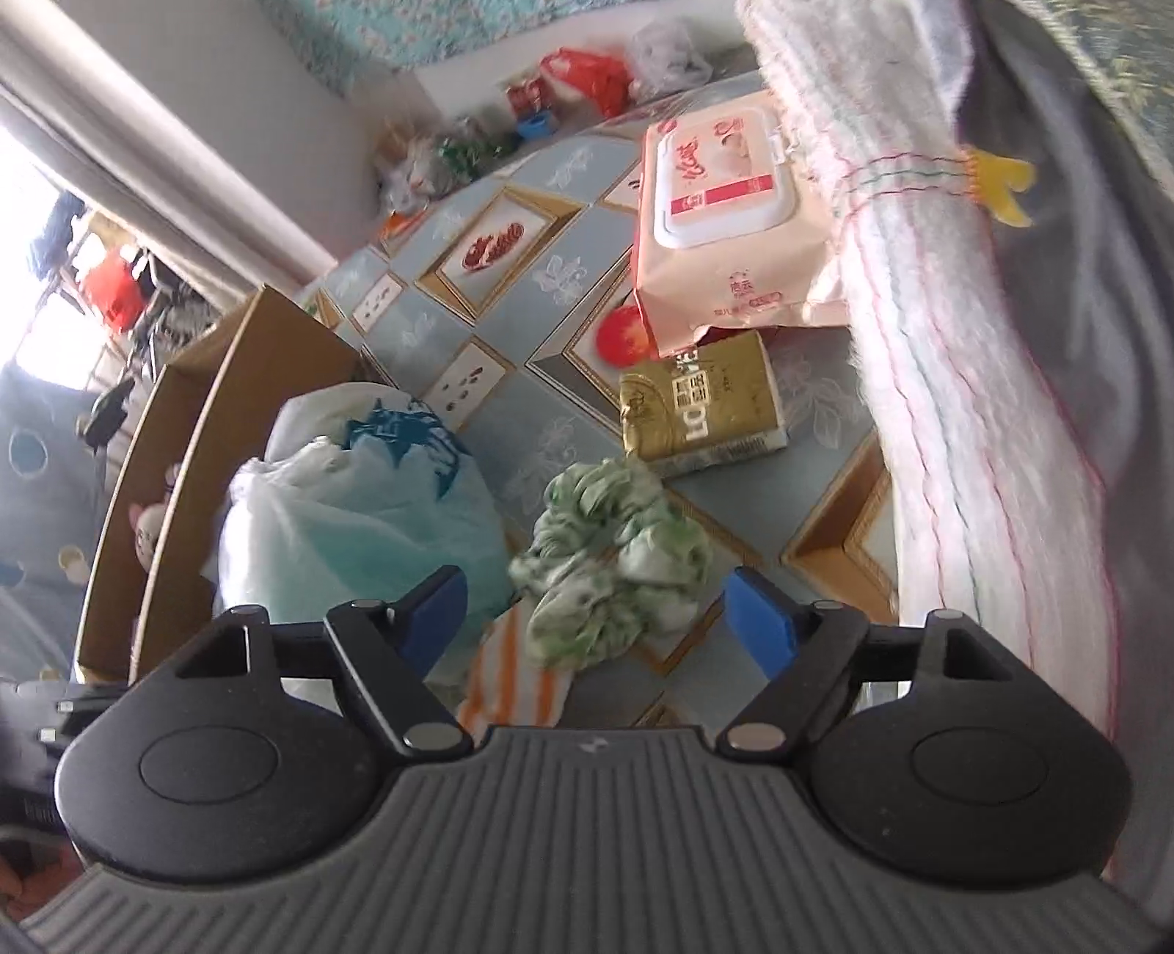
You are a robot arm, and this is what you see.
Measured across, the green-and-white scrunchie comes to 7.7 cm.
Between the green-and-white scrunchie and the blue-grey cloth, the one closer to the camera is the green-and-white scrunchie.
Measured from the camera, the gold tissue pack is 24.3 cm away.
